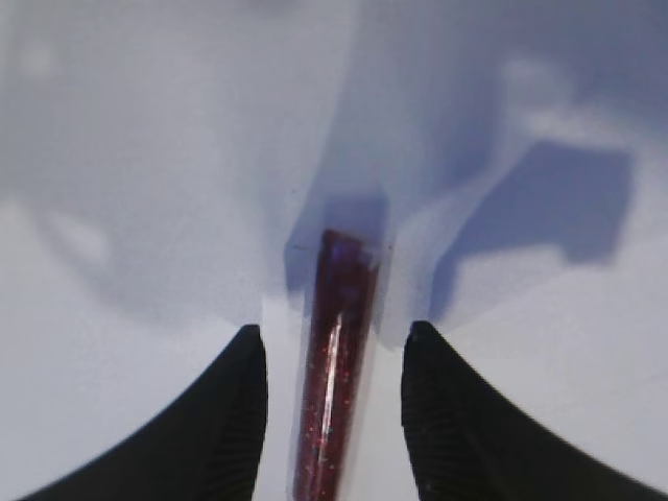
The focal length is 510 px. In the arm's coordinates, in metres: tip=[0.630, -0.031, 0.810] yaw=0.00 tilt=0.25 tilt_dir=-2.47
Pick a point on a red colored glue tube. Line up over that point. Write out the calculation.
Red colored glue tube: at (347, 263)
Going straight down, the gripper lands at: (330, 338)
Gap right in the image ≈ 0.003 m
Gap up in the image ≈ 0.020 m
Image right, in the arm's axes = (cos(yaw), sin(yaw)) = (cos(0.00), sin(0.00)) = (1.000, 0.000)
Image up, in the arm's axes = (-sin(yaw), cos(yaw)) = (0.000, 1.000)
Move = gap right × image right + gap up × image up = 0.003 × (1.000, 0.000) + 0.020 × (0.000, 1.000) = (0.003, 0.020) m
Target = tip + move = (0.630, -0.031) + (0.003, 0.020) = (0.633, -0.011) m
Distance to move = √(0.003² + 0.020²) = 0.02022 m
Lined up before the move (within 0.02 m)? 0.02022 ≥ 0.02, so no
